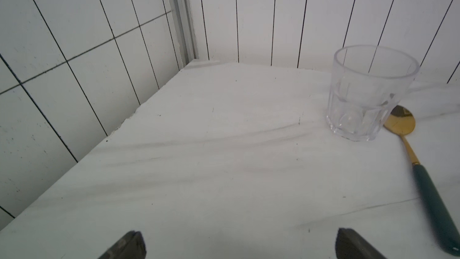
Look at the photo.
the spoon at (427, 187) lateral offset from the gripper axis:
187 mm right
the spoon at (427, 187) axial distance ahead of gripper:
89 mm
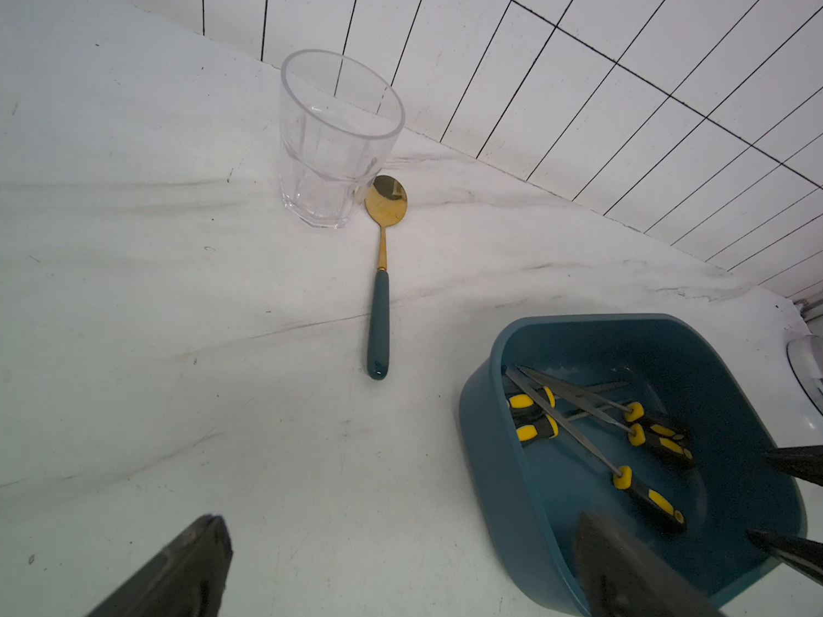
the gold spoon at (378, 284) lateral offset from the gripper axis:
8 mm left
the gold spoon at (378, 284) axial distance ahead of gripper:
201 mm
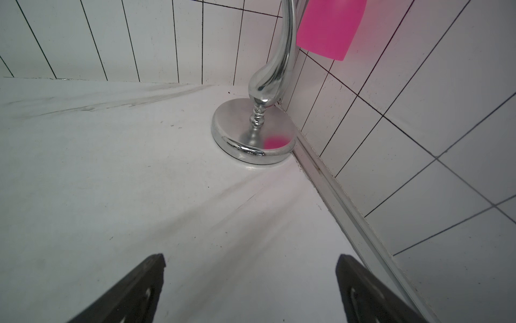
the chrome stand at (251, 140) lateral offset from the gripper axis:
3 mm left
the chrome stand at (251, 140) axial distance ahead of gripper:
201 mm
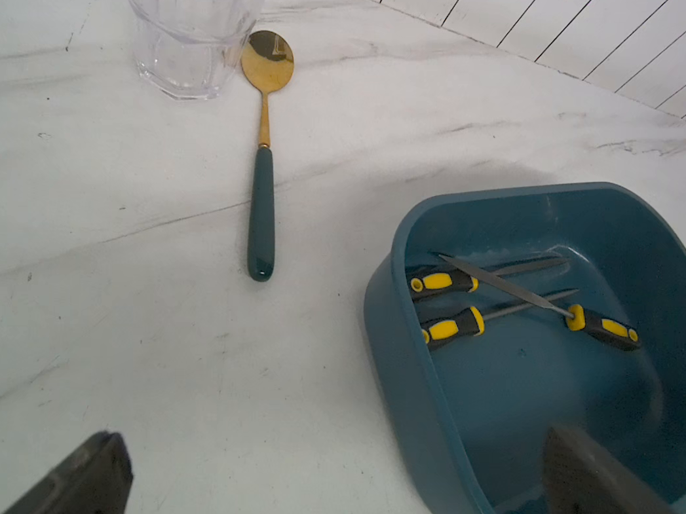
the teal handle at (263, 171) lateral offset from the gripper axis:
36 mm left
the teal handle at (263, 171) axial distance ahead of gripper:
191 mm
